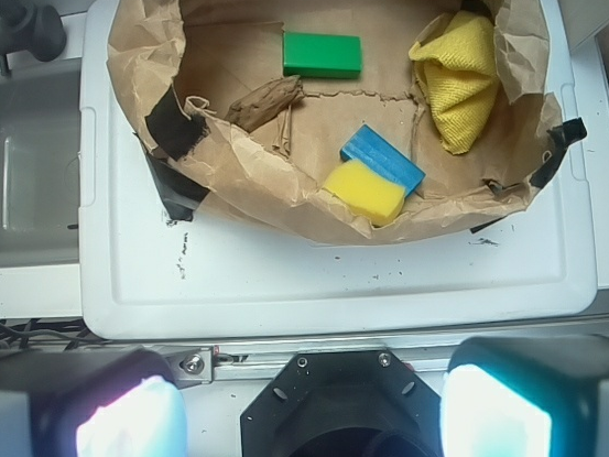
### how far away is the white tray near (x=326, y=289) from the camera in this shot
Use millimetres.
280 millimetres.

### What's the range from the camera to the green block near (x=322, y=55) in millimetres?
283 millimetres.

### Can you measure point (x=343, y=137) to point (x=232, y=30) in millimetres?
127 millimetres.

